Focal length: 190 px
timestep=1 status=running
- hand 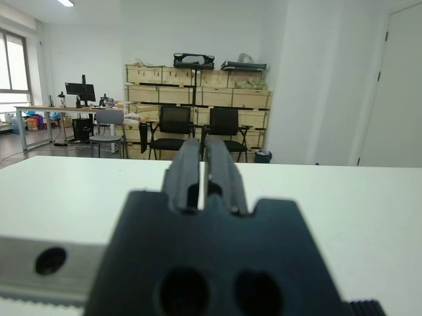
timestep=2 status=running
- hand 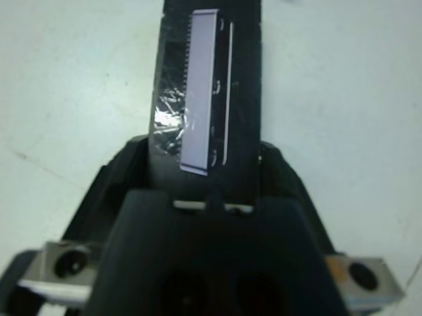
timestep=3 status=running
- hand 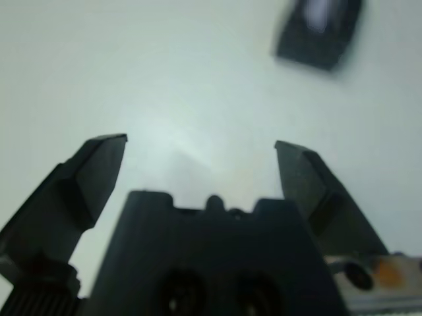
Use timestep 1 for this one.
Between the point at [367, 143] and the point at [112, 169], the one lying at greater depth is the point at [367, 143].
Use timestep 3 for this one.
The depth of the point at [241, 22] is 0.2 m.
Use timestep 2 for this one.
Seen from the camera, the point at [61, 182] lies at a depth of 0.1 m.
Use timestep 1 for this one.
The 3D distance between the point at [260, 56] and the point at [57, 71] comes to 3.9 m.
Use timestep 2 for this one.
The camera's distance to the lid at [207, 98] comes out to 0.1 m.
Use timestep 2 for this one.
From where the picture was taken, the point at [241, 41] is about 0.1 m away.
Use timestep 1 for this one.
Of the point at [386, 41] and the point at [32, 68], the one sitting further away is the point at [32, 68].
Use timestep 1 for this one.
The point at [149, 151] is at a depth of 2.7 m.
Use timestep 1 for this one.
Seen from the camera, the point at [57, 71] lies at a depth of 3.9 m.
